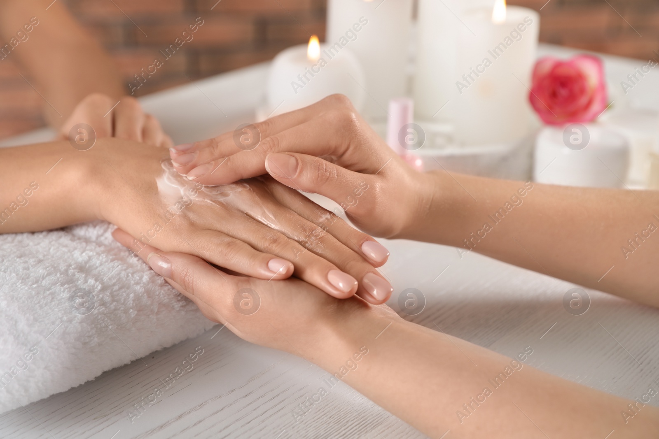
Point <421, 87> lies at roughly 71.6 cm from the camera.
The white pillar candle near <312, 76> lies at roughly 65.5 cm from the camera.
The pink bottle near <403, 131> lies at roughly 64.2 cm from the camera.
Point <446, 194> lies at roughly 53.2 cm from the camera.
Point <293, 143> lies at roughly 49.7 cm from the camera.
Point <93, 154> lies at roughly 52.9 cm from the camera.
